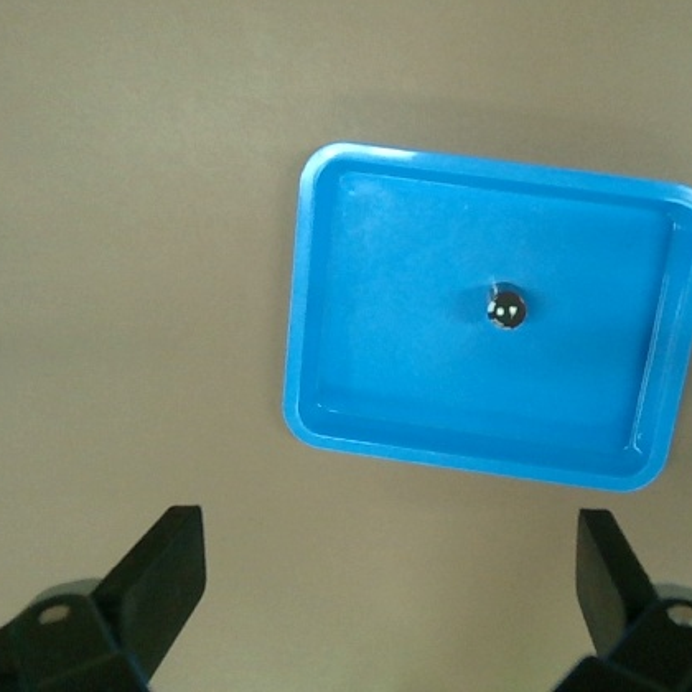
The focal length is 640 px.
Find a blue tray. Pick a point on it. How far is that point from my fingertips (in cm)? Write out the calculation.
Where the fingertips would meet: at (390, 545), depth ≈ 16.4 cm
Blue tray: at (401, 369), depth ≈ 57.4 cm
Forward = object depth - fingertip depth = 57.4 - 16.4 = 41.0 cm
Right of the fingertips ≈ -1.6 cm
Down from the fingertips ≈ -0.3 cm
Straight-line distance = √(forward² + right² + down²) = √(41.0² + (-1.6)² + (-0.3)²) = 41.0 cm
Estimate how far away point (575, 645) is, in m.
0.62
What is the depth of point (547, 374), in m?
0.57
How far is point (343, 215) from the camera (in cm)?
54.7
